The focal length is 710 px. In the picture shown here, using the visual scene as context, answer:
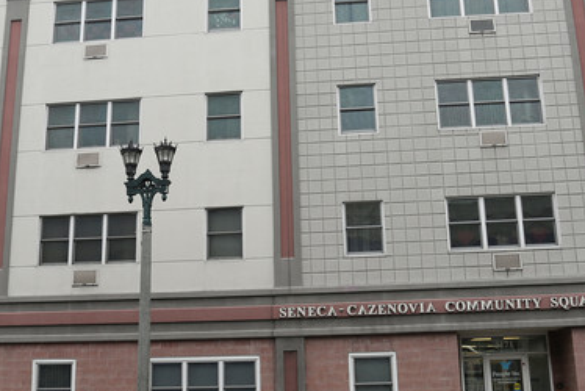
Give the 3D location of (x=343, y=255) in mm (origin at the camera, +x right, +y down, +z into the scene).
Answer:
(1258, 1491, 17584)

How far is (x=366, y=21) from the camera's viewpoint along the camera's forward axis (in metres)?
19.3

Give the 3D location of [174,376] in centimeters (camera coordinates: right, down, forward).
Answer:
(-291, 446, 1749)

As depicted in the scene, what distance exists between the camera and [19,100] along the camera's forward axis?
19690mm

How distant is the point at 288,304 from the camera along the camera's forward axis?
17.3 metres

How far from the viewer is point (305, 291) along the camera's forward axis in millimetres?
17260

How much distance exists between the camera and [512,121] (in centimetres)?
1823

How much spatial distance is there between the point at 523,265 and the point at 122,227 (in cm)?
1011

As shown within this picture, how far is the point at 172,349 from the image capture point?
17516 millimetres

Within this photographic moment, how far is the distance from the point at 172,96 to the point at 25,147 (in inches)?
168

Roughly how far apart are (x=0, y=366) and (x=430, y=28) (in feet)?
46.3

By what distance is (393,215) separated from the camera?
17786 mm

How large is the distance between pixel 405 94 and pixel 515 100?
2803 millimetres

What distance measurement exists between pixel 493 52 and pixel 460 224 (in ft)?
15.5

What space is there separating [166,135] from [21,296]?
5567mm

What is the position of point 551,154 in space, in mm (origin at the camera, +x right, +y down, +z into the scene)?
(6472, -1035, 17814)

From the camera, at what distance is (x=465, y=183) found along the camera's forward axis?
1780 cm

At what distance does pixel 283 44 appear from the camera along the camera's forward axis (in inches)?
757
